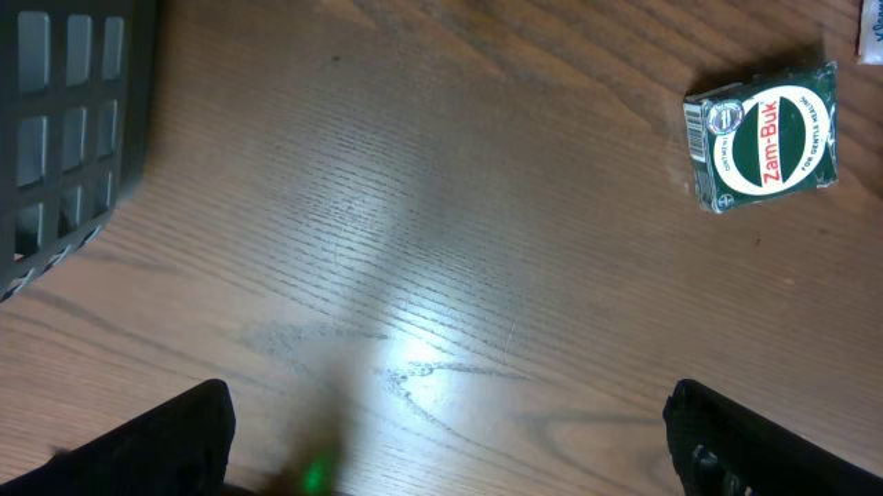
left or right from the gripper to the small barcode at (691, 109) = Right
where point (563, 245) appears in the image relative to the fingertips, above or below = Above
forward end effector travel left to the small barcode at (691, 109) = 0.173 m
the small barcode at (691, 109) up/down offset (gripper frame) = Up by 0.035 m
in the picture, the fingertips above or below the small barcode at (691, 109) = Below
